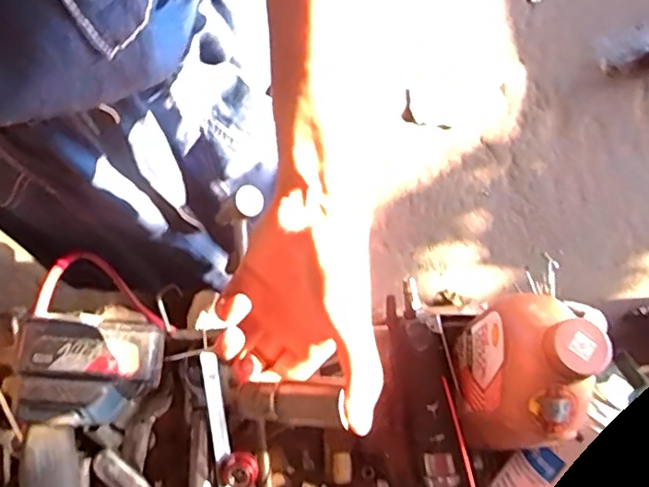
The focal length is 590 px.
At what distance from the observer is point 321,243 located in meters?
0.327

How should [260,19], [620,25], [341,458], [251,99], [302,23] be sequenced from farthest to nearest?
[620,25]
[341,458]
[251,99]
[260,19]
[302,23]

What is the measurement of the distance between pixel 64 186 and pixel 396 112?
106.2cm

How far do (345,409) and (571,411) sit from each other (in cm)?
19.1

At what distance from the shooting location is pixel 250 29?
17.54 inches

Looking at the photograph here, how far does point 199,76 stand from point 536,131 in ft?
3.886

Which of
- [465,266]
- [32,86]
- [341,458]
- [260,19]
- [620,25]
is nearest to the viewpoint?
[32,86]

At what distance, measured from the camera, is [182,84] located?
1.437 ft

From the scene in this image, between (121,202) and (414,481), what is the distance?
367mm

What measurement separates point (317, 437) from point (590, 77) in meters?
1.308

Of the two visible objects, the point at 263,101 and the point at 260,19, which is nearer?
the point at 260,19

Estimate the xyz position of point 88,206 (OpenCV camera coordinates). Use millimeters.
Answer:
(-212, -34, 529)

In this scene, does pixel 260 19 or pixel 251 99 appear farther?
pixel 251 99

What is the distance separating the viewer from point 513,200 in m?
1.404

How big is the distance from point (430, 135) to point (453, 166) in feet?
0.311

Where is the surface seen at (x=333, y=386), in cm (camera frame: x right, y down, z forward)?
(0.5, 8.0, 32.8)

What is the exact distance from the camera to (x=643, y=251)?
4.584 ft

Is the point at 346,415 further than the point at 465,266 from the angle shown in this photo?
No

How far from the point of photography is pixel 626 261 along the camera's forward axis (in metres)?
1.391

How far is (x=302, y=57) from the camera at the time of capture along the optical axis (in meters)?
0.319

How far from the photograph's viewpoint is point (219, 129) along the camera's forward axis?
514 mm

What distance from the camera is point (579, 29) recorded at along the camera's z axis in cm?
153.5

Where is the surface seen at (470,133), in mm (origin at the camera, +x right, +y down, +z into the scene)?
(356, -268, 1428)
